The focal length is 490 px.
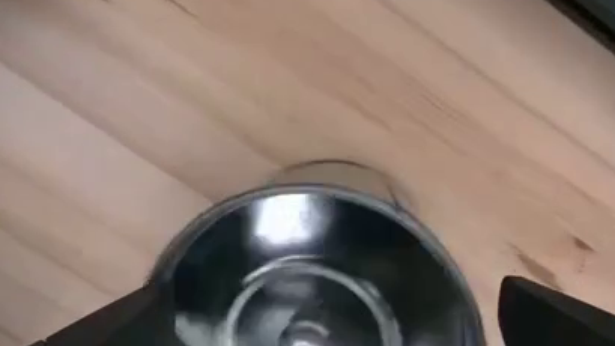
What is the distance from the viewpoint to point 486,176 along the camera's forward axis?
7.83 inches

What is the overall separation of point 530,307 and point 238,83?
0.434 feet

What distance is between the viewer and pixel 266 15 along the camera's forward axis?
185mm

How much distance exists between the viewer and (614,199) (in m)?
0.20

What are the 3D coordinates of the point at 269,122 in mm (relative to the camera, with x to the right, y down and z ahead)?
(-15, -19, 190)

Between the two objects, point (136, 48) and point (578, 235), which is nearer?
point (136, 48)

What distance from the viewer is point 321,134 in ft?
0.63

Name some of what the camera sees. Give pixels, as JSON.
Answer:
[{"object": "shiny silver candle stick holder", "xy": [315, 324]}]

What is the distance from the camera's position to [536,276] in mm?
206

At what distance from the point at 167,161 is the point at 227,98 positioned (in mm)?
34

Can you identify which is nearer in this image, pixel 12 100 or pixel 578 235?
pixel 12 100

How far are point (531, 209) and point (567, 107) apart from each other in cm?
4.3

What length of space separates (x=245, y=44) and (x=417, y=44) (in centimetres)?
6.5

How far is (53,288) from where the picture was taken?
192mm

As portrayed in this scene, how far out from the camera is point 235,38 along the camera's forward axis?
185 millimetres

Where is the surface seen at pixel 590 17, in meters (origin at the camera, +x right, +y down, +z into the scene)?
(0.108, -0.059, 0.193)

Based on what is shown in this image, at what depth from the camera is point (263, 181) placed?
19.2 cm
